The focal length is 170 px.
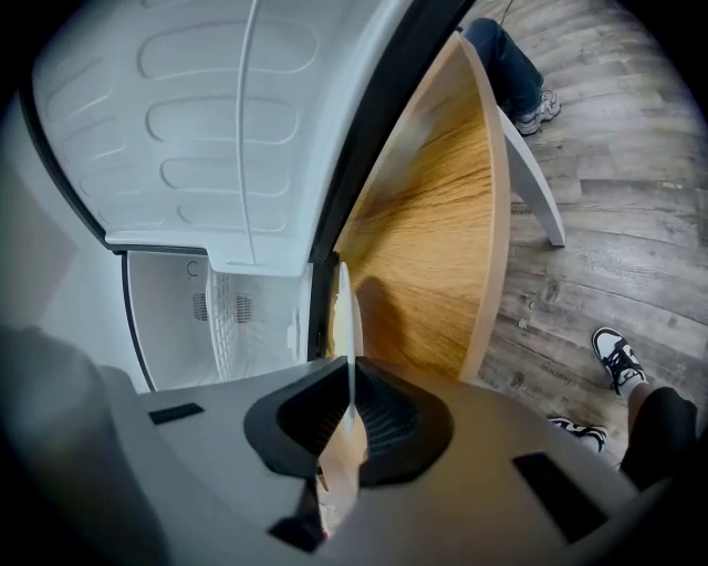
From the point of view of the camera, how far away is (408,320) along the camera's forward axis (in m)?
0.130

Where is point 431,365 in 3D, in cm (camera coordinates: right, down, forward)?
(5.4, 6.1, 10.2)

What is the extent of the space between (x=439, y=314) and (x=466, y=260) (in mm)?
39

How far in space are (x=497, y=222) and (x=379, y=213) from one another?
0.444 ft

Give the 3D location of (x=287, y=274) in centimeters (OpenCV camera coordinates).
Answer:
(-9.0, -0.4, 21.9)

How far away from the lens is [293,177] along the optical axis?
6.17 inches

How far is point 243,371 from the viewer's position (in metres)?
0.428

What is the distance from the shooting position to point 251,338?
0.499 m

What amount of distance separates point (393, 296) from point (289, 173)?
0.538ft

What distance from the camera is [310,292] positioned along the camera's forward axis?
0.339 metres

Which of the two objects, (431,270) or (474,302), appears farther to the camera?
(431,270)

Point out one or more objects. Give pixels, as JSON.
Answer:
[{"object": "plate", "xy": [345, 320]}]

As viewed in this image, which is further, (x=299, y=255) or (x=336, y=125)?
(x=299, y=255)

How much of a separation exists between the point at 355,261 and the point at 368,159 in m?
0.144

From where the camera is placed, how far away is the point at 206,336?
43.8cm

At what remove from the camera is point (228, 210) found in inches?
6.84

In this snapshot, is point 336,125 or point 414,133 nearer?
point 336,125

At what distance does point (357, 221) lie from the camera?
0.253 m
